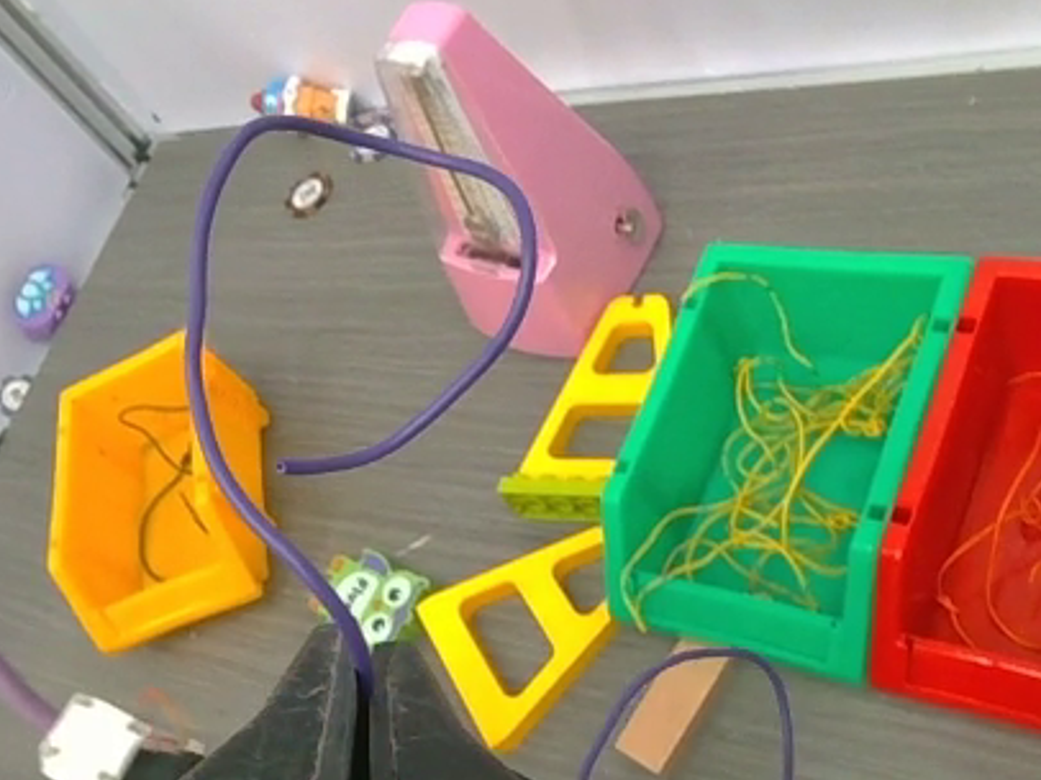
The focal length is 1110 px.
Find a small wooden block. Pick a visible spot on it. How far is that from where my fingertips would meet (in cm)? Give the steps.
Where the fingertips would meet: at (363, 653), depth ≈ 14.9 cm
Small wooden block: at (655, 735), depth ≈ 51.2 cm
Forward = object depth - fingertip depth = 51.2 - 14.9 = 36.3 cm
Right of the fingertips ≈ 12.7 cm
Down from the fingertips ≈ 7.9 cm
Total distance = √(forward² + right² + down²) = √(36.3² + 12.7² + 7.9²) = 39.3 cm
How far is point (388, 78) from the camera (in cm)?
54.1
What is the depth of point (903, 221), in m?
0.58
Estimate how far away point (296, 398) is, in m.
0.75
